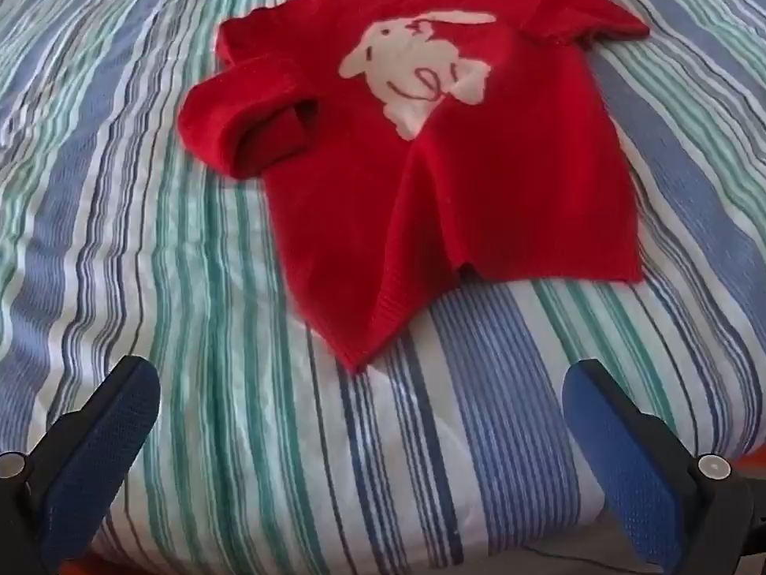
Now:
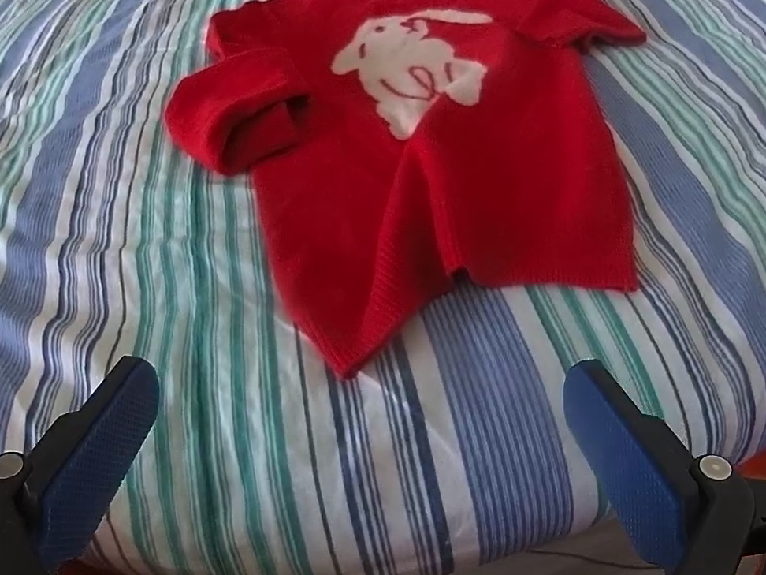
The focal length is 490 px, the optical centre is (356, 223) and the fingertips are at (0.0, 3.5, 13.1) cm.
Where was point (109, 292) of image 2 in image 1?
[126, 295]
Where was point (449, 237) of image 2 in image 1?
[455, 234]
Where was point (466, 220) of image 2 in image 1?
[471, 217]
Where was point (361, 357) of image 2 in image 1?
[371, 352]
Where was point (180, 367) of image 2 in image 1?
[195, 366]
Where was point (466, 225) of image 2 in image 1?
[471, 222]
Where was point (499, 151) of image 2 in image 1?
[504, 148]
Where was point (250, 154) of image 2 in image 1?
[261, 159]
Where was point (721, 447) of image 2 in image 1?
[727, 437]
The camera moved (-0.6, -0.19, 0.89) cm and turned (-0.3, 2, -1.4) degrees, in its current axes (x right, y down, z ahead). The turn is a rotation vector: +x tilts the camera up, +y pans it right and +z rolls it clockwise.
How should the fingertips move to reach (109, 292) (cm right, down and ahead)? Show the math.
Match in image 1: (126, 295)
Lens distortion: too large to triangulate
Depth by eye ≈ 30.9 cm
Right of the camera ≈ -17.3 cm
Down from the camera ≈ 4.8 cm
Offset = (right, down, depth) - fingertips = (-17.3, 4.8, 30.9) - (0.0, 3.5, 13.1) = (-17.3, 1.3, 17.8) cm
Is that point where the fingertips would close? no
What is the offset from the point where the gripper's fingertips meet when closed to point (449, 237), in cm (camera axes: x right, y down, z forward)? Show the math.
Match in image 1: (455, 234)
Lens distortion: small
With the camera's turn undone = (455, 234) rotated by (0.3, -2, 1.4) degrees = (437, 234)
Shift in x = 437 - 449 = -12 px
Pixels from centre = 437 - 356 = 81 px
Depth = (focal length · move right - pixels from centre · move ahead) / shift = (490 · (-0.6) - 81 · 0.89) / (-12) = (-294 - 72.09) / (-12) = -366.09 / (-12) = 30.5 cm
Right of the camera = (x - centre x) · depth / focal length = (449 - 356) · 30.5 / 490 = 5.8 cm
Down from the camera = (y - centre y) · depth / focal length = (237 - 223) · 30.5 / 490 = 0.9 cm
Offset = (right, down, depth) - fingertips = (5.8, 0.9, 30.5) - (0.0, 3.5, 13.1) = (5.8, -2.6, 17.4) cm
Is that point where the fingertips would close? no
